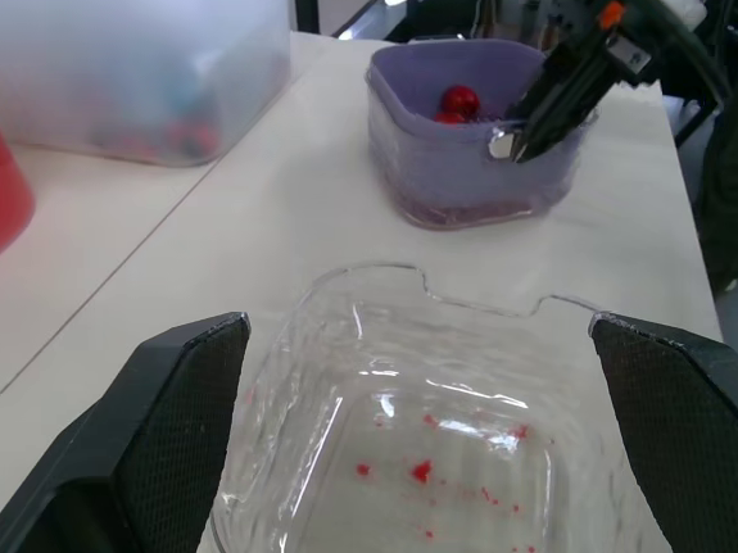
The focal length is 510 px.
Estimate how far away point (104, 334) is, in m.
0.303
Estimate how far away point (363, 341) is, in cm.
29.3
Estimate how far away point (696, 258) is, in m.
0.360
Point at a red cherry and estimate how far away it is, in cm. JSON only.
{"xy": [458, 99], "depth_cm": 42.8}
